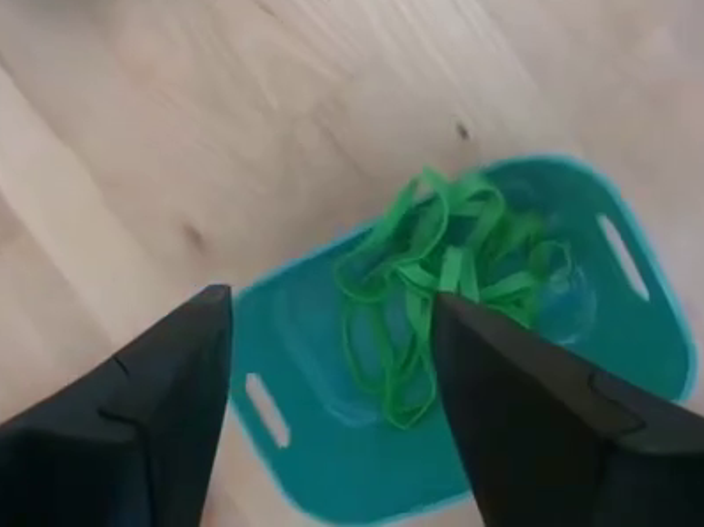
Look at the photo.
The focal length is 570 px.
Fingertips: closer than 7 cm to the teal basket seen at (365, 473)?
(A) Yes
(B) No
(B)
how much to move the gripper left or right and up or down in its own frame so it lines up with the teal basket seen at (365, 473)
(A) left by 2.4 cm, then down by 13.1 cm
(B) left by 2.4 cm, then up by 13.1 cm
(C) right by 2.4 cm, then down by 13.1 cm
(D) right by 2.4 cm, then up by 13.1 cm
(C)
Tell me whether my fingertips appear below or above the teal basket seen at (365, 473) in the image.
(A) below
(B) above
(B)
